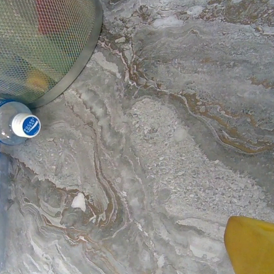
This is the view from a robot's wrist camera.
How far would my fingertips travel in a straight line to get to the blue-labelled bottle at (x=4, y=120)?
about 25.7 centimetres
